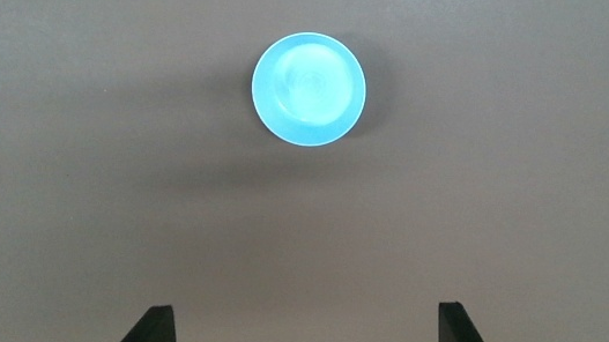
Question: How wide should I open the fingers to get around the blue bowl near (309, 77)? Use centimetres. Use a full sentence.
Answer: Measured across, the blue bowl near (309, 77) comes to 12.4 centimetres.

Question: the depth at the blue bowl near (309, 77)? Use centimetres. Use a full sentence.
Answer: Seen from the camera, the blue bowl near (309, 77) lies at a depth of 50.7 centimetres.

